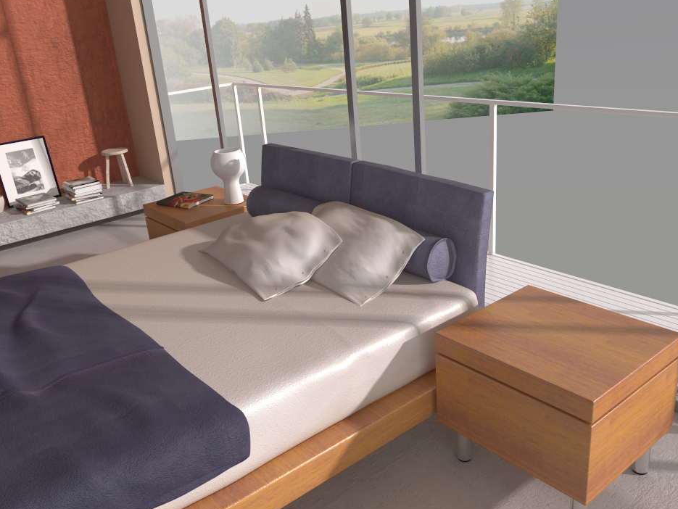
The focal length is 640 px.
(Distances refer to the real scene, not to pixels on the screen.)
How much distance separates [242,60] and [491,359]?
21.3 m

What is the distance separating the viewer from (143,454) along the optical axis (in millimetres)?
1788

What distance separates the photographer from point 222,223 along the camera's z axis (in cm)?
375

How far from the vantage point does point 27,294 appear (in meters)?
2.91

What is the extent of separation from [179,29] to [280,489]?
71.5 ft

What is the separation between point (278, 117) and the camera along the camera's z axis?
2257cm

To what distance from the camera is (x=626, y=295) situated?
357cm

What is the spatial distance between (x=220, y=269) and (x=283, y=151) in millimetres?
940

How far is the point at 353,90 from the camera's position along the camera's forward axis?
372 centimetres

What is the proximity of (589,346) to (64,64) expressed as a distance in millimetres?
5278

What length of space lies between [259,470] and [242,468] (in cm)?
9

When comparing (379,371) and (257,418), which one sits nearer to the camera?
(257,418)

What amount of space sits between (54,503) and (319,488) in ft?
3.48

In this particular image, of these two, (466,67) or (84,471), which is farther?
(466,67)

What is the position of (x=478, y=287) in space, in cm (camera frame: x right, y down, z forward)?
(60, 14, 275)

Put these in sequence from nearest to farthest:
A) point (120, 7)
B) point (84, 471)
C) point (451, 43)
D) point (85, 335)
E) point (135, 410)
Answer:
point (84, 471) → point (135, 410) → point (85, 335) → point (120, 7) → point (451, 43)

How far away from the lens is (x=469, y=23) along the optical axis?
21.4m

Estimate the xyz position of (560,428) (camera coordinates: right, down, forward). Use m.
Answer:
(0.69, 0.54, 2.00)

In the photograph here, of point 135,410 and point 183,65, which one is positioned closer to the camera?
point 135,410

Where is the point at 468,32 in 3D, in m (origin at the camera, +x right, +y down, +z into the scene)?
(4.31, -7.41, 21.51)

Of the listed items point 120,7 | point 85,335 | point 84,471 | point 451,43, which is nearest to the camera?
point 84,471

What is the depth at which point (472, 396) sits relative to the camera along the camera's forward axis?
7.47 feet

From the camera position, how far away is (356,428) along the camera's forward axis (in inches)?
89.1
